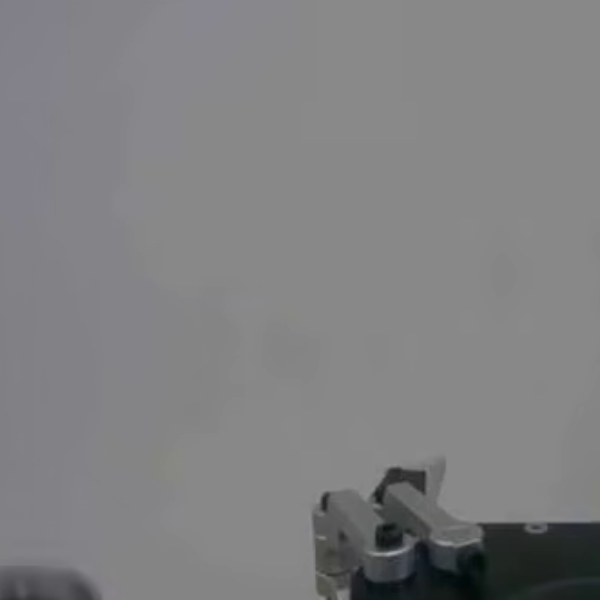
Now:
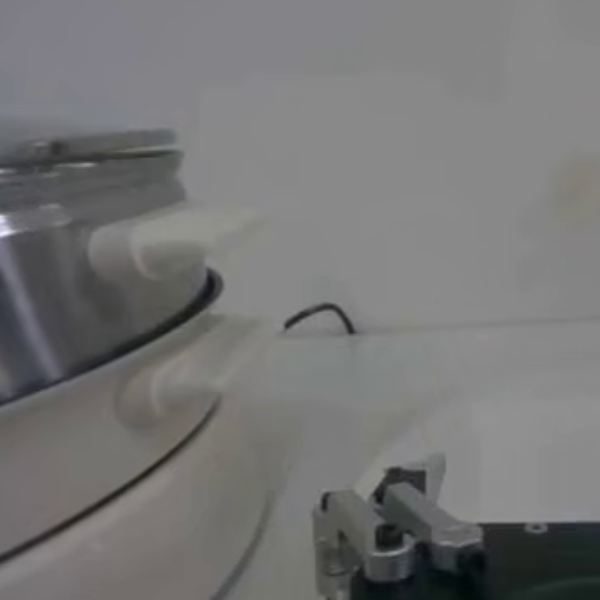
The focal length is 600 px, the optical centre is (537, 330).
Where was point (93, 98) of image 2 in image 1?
[102, 410]
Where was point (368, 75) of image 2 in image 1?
[382, 373]
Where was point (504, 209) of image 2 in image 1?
[541, 510]
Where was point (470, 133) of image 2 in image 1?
[496, 428]
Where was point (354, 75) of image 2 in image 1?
[367, 374]
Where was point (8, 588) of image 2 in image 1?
out of view
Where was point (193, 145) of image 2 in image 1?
[198, 453]
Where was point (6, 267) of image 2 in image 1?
out of view
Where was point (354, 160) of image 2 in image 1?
[368, 462]
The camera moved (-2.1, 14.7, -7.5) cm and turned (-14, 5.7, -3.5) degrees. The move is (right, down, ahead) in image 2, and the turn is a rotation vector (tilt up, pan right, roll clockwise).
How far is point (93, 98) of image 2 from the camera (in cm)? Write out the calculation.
Same point in image 1: (102, 410)
Lens distortion: too large to triangulate
Depth ≈ 58.6 cm
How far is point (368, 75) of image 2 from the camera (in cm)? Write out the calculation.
Same point in image 1: (382, 373)
Lens distortion: small
Corrected for the turn = (382, 373) rotated by (14, -5.7, 3.5) degrees = (315, 212)
Disparity in y = 212 - 75 = 137 px
Pixels from centre = 212 - 330 = -118 px
Depth = (focal length * move down - pixels from centre * move ahead) / disparity = (600 * 14.7 - (-118) * (-7.5)) / 137 = (8820 - 885) / 137 = 7935 / 137 = 57.9 cm
